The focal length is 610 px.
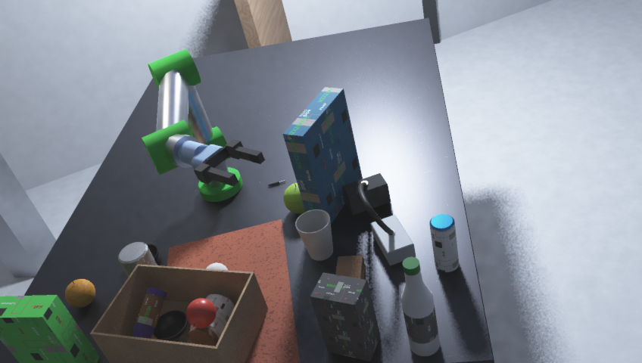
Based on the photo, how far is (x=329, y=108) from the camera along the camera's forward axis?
147.5cm

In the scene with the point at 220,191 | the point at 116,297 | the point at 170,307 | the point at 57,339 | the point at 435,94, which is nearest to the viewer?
the point at 57,339

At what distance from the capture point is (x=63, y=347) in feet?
4.130

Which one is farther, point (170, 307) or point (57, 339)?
point (170, 307)

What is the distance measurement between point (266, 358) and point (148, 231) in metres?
0.613

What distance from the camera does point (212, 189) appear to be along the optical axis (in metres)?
1.741

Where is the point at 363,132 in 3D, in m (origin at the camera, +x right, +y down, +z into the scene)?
(0.130, -0.151, 1.875)

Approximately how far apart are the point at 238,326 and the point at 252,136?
876 mm

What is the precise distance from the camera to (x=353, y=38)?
243.8 cm

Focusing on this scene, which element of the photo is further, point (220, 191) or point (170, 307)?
point (220, 191)

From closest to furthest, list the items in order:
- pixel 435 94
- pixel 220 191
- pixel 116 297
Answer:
pixel 116 297 < pixel 220 191 < pixel 435 94

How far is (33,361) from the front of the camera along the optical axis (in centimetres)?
131.1

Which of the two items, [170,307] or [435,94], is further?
[435,94]

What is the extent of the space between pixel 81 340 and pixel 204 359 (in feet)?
1.003

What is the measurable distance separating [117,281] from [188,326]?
29.3 cm

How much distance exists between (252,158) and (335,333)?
1.281 feet

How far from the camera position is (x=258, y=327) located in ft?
4.375

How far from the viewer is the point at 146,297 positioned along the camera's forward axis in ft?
4.443

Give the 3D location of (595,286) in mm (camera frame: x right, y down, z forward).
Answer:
(1030, 394, 2281)

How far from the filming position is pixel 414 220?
4.958ft

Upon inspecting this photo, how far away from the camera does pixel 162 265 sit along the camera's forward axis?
5.177 feet

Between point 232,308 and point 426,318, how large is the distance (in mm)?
448

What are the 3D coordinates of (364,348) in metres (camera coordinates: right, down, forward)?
(0.085, 0.326, 1.188)
